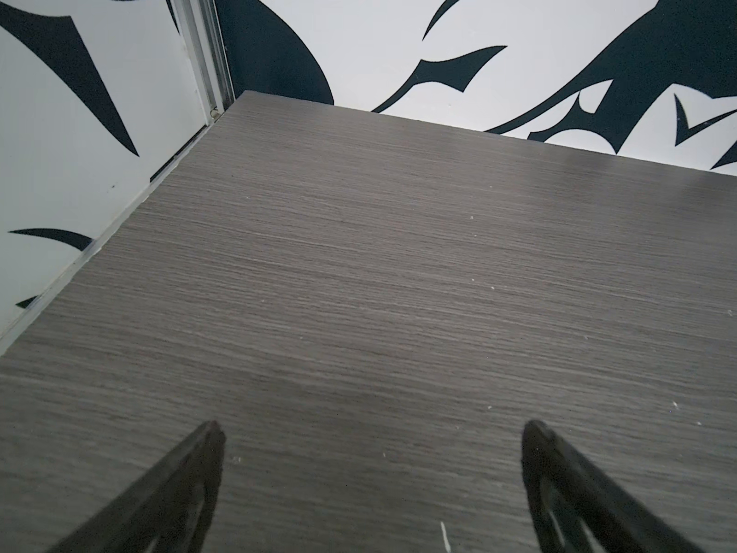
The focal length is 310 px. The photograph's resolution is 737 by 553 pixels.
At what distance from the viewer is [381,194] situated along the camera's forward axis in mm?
292

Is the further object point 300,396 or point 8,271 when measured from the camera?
point 8,271

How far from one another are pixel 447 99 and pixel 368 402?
14.54 inches

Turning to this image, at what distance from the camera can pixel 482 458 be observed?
0.16 m

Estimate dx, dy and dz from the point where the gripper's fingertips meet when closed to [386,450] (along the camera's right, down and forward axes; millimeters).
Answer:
(10, 36, 66)

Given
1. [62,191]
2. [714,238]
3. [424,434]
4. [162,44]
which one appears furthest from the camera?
[162,44]

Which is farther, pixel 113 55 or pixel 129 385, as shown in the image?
pixel 113 55

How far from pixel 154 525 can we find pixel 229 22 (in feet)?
1.54

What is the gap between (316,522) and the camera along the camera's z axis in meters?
0.14

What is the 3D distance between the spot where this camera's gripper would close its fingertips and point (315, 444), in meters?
0.08

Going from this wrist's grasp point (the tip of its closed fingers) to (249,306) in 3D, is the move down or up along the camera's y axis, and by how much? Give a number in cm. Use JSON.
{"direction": "up", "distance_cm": 2.9}

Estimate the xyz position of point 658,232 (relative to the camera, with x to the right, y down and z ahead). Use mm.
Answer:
(276, -39, 292)

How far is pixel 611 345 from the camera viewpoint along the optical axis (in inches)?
8.30

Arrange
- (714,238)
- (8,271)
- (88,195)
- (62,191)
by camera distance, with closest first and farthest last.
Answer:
1. (8,271)
2. (62,191)
3. (88,195)
4. (714,238)

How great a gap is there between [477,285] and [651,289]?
0.14 m

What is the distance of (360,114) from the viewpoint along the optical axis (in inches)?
14.92

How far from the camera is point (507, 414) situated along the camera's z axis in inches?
7.01

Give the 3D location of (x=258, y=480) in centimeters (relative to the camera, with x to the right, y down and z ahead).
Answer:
(-5.2, 9.0, 15.0)

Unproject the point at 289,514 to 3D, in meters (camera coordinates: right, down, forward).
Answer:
(-0.036, 0.100, 0.143)

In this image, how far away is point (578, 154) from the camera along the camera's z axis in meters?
0.37

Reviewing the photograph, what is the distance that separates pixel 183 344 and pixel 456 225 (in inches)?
8.81

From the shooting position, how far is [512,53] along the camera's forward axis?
0.35 meters

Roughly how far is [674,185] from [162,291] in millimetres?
515

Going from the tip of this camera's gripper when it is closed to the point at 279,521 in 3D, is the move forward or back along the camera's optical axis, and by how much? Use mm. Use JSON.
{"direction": "forward", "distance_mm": 45}

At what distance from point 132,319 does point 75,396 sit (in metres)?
0.04

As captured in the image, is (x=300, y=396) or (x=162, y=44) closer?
(x=300, y=396)

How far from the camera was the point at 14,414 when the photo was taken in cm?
15.9
